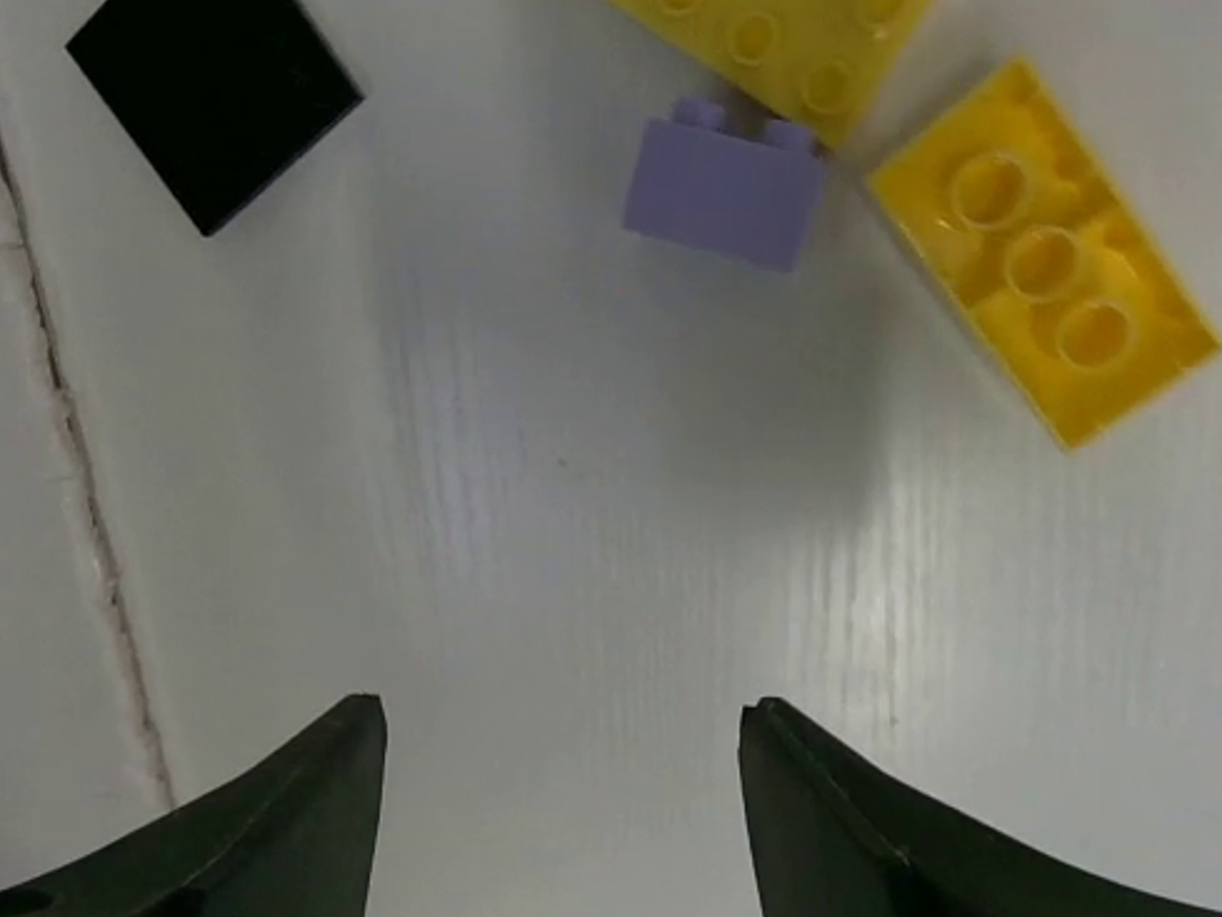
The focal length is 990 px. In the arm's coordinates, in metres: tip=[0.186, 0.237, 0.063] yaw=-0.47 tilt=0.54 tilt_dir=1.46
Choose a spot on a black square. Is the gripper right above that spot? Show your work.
Black square: at (206, 61)
Going straight down, the gripper lands at: (636, 552)
Offset right in the picture ≈ -0.091 m
Offset up in the picture ≈ 0.103 m
Picture right, in the arm's axes = (cos(yaw), sin(yaw)) = (cos(-0.47), sin(-0.47)) = (0.892, -0.453)
Picture up, in the arm's axes = (-sin(yaw), cos(yaw)) = (0.453, 0.892)
Move = offset right · picture right + offset up · picture up = -0.091 · (0.892, -0.453) + 0.103 · (0.453, 0.892) = (-0.035, 0.133) m
Goal = tip + move = (0.186, 0.237) + (-0.035, 0.133) = (0.151, 0.370) m
Distance to move = √((-0.035)² + 0.133²) = 0.138 m
Lined up (within 0.02 m)? 0.138 ≥ 0.02, so no
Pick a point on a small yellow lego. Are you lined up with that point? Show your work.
Small yellow lego: at (1000, 198)
Going straight down, the gripper lands at: (636, 552)
Offset right in the picture ≈ 0.065 m
Offset up in the picture ≈ 0.076 m
Picture right, in the arm's axes = (cos(yaw), sin(yaw)) = (cos(-0.47), sin(-0.47)) = (0.892, -0.453)
Picture up, in the arm's axes = (-sin(yaw), cos(yaw)) = (0.453, 0.892)
Move = offset right · picture right + offset up · picture up = 0.065 · (0.892, -0.453) + 0.076 · (0.453, 0.892) = (0.092, 0.038) m
Goal = tip + move = (0.186, 0.237) + (0.092, 0.038) = (0.278, 0.275) m
Distance to move = √(0.092² + 0.038²) = 0.100 m
Lined up (within 0.02 m)? 0.100 ≥ 0.02, so no
